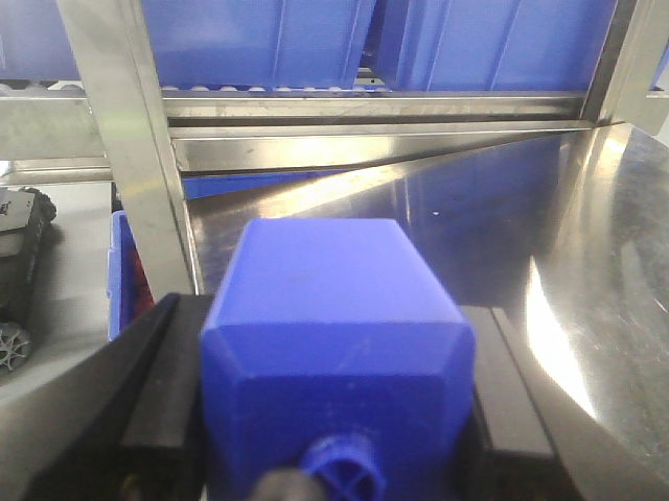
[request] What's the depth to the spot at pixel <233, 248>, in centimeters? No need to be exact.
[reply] approx. 50 cm
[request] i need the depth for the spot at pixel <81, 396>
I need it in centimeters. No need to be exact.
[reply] approx. 8 cm
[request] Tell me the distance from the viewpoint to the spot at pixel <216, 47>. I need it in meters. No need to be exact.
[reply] approx. 0.60 m
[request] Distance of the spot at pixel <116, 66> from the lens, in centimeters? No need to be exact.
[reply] approx. 46 cm
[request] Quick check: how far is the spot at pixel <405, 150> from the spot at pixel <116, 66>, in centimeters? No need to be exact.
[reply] approx. 34 cm
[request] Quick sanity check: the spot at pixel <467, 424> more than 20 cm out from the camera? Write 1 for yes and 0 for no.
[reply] 0
